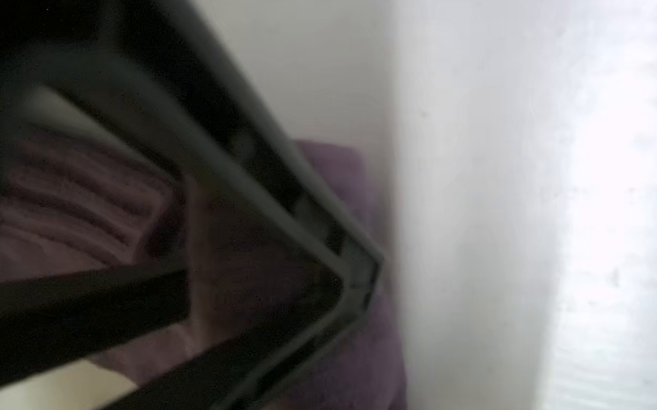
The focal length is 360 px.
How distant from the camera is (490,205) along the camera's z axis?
80 millimetres

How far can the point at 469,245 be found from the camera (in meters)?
0.084

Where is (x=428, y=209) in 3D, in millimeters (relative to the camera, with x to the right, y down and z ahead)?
(25, 1, 86)

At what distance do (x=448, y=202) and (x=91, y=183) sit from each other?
10.4cm

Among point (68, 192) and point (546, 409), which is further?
point (68, 192)

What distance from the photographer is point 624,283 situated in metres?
0.074

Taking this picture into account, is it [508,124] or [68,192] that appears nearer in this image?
[508,124]

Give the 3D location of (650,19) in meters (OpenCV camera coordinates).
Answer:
(0.059, -0.031, 0.063)

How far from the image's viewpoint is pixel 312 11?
8.6 cm

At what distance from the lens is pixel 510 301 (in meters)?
0.083

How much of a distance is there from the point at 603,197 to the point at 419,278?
0.043 meters

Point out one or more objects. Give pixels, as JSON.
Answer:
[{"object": "purple sock", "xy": [336, 389]}]

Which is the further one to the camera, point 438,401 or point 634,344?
point 438,401

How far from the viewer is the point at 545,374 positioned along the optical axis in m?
0.084

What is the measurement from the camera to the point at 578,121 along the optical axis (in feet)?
0.232

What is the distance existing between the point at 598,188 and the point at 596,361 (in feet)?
0.128

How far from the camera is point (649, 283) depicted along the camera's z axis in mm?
72
